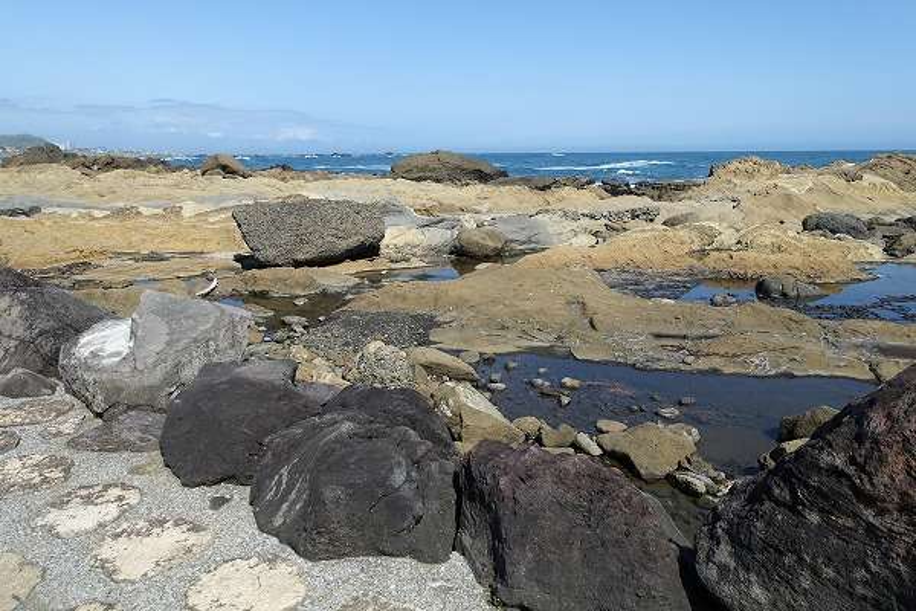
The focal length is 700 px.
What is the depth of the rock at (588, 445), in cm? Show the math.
Edges: (575, 434), (601, 455)
True size ≈ 37.5 cm
Size in pixels = sqrt((601 - 575)^2 + (455 - 434)^2) = 33 px
Depth = focal length * true size / size in pixels = 700 * 37.5 / 33 = 795.5 cm
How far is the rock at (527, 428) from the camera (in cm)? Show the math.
Edges: (516, 417), (538, 436)
True size ≈ 33.8 cm
Size in pixels = sqrt((538 - 516)^2 + (436 - 417)^2) = 29 px
Depth = focal length * true size / size in pixels = 700 * 33.8 / 29 = 815.9 cm
